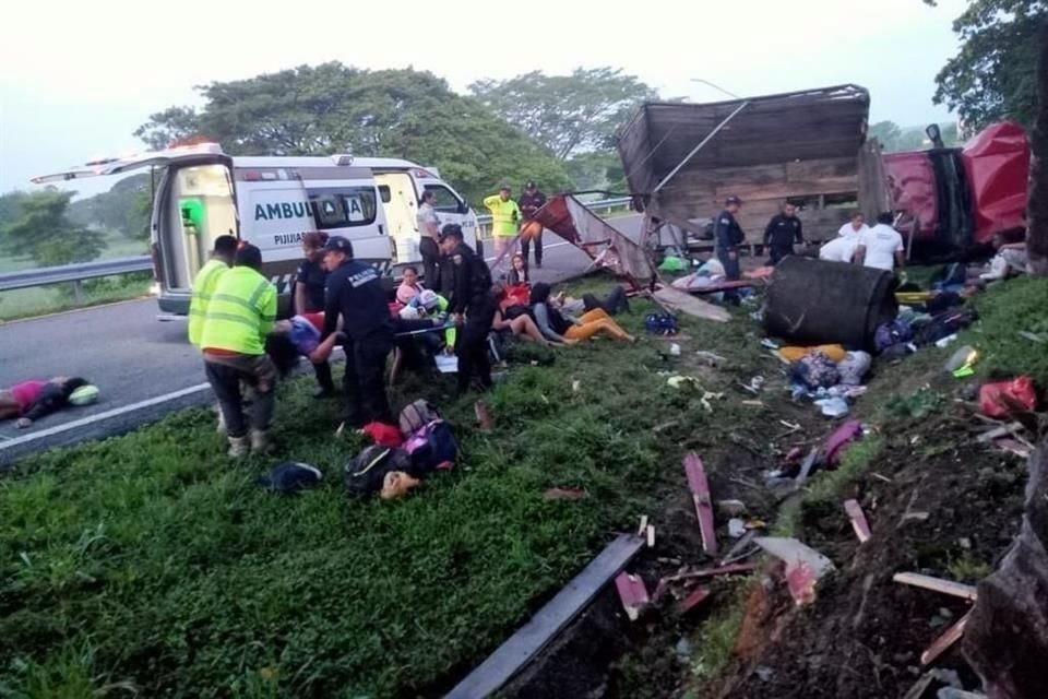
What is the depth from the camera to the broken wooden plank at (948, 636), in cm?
290.6
